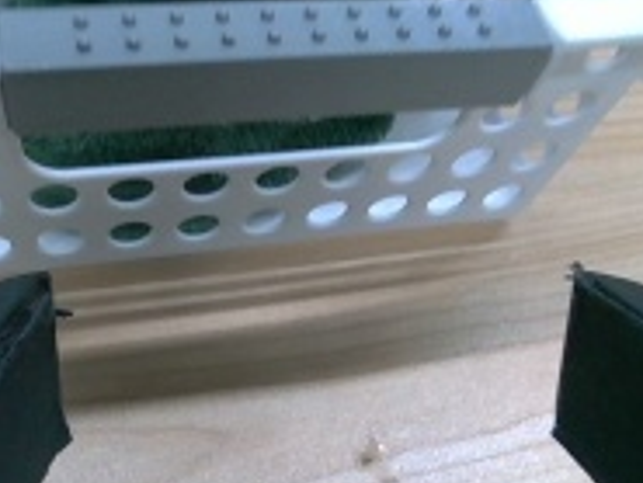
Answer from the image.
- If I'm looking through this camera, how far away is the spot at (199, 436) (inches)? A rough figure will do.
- 6 in
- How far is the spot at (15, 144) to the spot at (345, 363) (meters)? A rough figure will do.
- 0.08 m
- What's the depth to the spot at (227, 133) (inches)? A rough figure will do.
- 6 in
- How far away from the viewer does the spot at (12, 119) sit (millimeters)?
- 99 mm
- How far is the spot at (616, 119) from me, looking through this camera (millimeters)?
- 229 mm
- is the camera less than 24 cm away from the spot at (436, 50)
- yes
